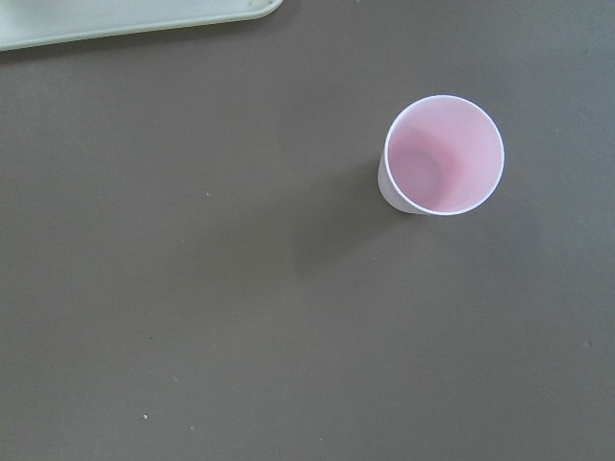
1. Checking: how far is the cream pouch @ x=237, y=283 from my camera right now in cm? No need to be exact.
I can't find the cream pouch in this picture.
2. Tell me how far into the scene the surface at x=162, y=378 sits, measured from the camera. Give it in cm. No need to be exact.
Around 35 cm.
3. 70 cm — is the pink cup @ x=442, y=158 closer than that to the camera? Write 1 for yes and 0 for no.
1
